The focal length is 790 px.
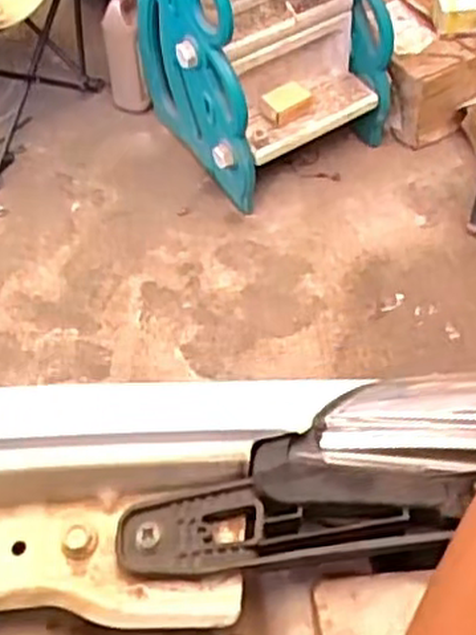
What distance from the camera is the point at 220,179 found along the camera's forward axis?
1.841 meters

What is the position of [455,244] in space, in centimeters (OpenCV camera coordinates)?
(47.7, -16.0, 171.5)

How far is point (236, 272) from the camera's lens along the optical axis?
1738 mm

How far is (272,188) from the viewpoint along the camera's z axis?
1821mm

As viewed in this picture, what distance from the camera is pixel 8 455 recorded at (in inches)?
12.94

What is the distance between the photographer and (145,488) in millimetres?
337

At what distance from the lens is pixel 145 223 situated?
1847mm

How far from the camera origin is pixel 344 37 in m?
1.683

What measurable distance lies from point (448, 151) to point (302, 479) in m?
1.682

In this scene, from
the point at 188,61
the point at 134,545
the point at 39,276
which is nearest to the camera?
the point at 134,545

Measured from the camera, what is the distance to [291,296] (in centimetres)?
167.2

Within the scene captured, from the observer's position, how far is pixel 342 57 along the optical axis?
1.720 m

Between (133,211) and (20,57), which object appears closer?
(133,211)

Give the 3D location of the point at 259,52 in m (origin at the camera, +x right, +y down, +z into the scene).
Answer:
(0.043, -0.549, 1.591)

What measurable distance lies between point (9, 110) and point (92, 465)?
1.908 meters

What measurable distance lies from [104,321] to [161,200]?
0.365 meters

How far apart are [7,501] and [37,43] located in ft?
6.342

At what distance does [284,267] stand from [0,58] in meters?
1.009

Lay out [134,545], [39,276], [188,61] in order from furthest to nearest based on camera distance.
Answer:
1. [39,276]
2. [188,61]
3. [134,545]

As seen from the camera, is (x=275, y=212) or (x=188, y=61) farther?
(x=275, y=212)

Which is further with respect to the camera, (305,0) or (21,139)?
(21,139)

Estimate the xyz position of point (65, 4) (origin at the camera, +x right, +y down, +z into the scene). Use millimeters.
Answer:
(-449, -812, 1993)

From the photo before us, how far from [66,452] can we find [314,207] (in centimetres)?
152.7
